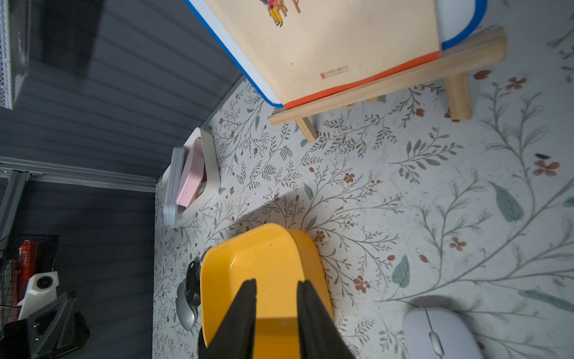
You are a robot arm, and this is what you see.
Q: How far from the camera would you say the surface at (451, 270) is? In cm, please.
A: 20.0
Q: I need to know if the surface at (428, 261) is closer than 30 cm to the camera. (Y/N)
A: Y
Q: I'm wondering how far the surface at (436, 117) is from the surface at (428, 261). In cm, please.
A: 14.7
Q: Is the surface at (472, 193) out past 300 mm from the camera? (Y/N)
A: N
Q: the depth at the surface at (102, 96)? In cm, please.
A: 48.9
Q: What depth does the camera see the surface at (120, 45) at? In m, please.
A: 0.401
